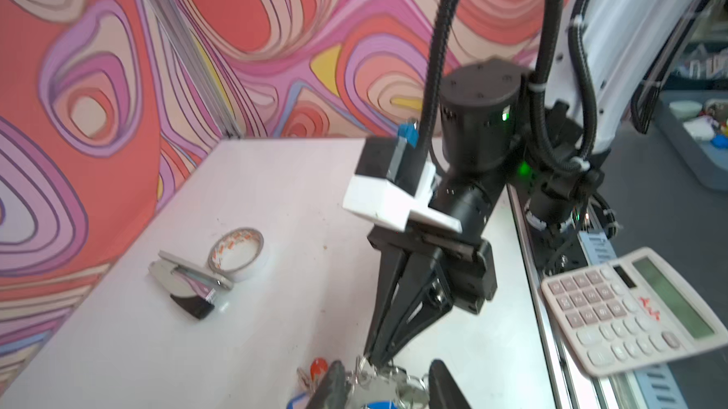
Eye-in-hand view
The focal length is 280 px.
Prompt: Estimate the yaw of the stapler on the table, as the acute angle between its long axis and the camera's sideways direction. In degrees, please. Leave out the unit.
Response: 26

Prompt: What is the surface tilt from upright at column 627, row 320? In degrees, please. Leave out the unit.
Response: 81

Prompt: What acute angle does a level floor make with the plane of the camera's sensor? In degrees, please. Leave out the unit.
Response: 47

